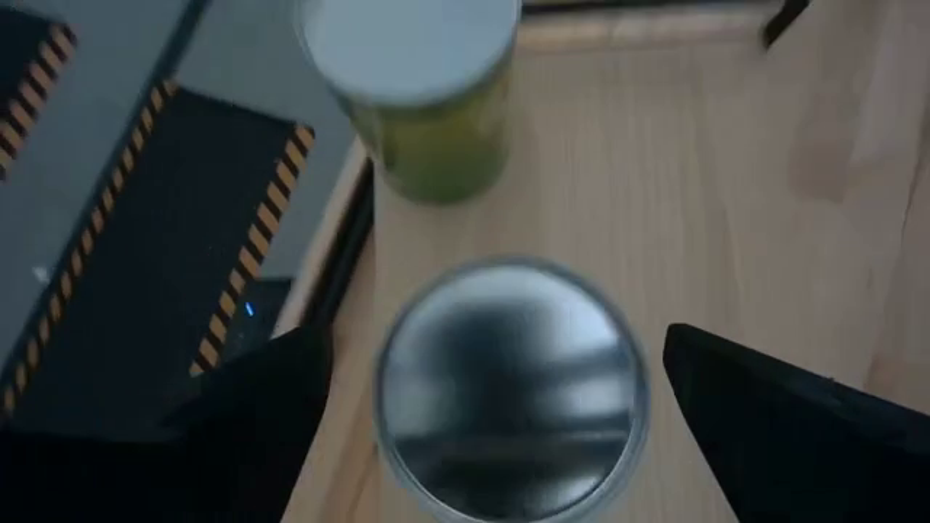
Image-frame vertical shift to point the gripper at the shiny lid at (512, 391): down
